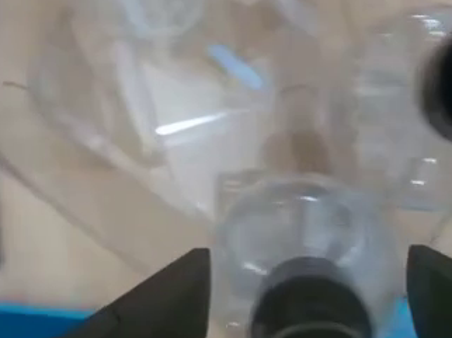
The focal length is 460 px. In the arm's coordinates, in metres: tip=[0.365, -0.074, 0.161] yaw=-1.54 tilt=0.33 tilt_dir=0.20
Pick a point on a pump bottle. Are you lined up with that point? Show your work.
Pump bottle: pixel (308, 300)
Where the gripper would land: (312, 265)
Error right in the picture ≈ -0.002 m
Error up in the picture ≈ -0.005 m
Picture right, in the arm's axes = (cos(yaw), sin(yaw)) = (cos(-1.54), sin(-1.54)) = (0.031, -1.000)
Picture up, in the arm's axes = (-sin(yaw), cos(yaw)) = (1.000, 0.031)
Move = error right × picture right + error up × picture up = -0.002 × (0.031, -1.000) + (-0.005) × (1.000, 0.031) = (-0.005, 0.002) m
New position = tip + move = (0.365, -0.074) + (-0.005, 0.002) = (0.360, -0.072) m
Length of the move = √((-0.005)² + 0.002²) = 0.005 m
Lined up (within 0.02 m)? 0.005 < 0.02, so yes
